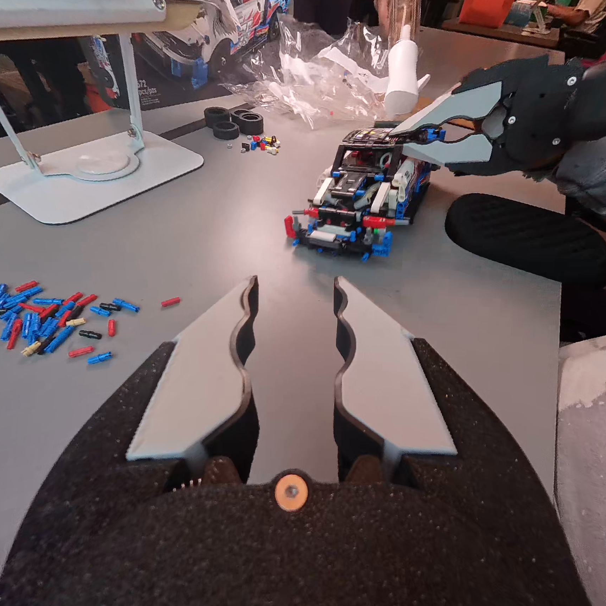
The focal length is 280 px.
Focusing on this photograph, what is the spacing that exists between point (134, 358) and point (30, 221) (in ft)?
0.769

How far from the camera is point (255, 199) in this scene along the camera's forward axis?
0.380 m

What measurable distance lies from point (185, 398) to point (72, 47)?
94.12 inches

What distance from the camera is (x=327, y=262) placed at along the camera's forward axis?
0.311 m

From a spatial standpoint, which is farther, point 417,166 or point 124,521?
point 417,166

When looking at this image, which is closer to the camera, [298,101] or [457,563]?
[457,563]

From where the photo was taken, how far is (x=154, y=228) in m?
0.324

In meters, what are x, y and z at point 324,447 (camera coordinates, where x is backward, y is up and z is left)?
(-0.190, -0.098, -0.015)

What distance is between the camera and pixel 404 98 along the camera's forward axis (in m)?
0.491

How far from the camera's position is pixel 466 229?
338 millimetres

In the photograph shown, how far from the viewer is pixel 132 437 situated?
64 millimetres

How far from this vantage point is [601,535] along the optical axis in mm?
152

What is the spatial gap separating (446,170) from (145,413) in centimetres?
55.2

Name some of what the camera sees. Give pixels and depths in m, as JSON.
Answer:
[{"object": "part-built brick race car", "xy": [361, 194], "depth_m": 0.293}, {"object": "white bottle", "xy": [403, 77], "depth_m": 0.485}, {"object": "white stand", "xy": [93, 172], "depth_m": 0.372}, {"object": "grey table", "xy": [221, 227], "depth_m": 0.335}]

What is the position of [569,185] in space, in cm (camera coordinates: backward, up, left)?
(-33.9, 13.8, -31.6)

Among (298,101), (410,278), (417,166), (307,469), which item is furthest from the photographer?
(298,101)

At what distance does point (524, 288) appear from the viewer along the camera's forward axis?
0.304 metres

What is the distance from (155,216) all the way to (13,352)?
0.190 metres
